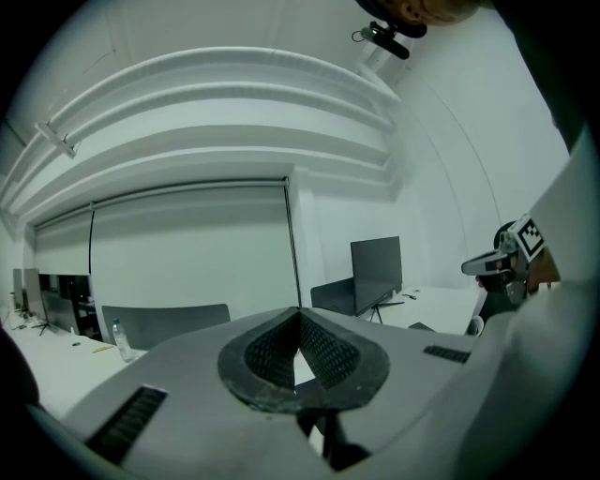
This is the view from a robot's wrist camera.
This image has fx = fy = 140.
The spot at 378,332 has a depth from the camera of 65mm.
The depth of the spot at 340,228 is 932mm.
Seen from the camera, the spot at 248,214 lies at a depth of 931mm.
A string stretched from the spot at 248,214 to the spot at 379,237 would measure 1012mm.
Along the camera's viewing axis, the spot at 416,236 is 1046mm out.
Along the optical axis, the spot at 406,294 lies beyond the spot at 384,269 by 132mm.
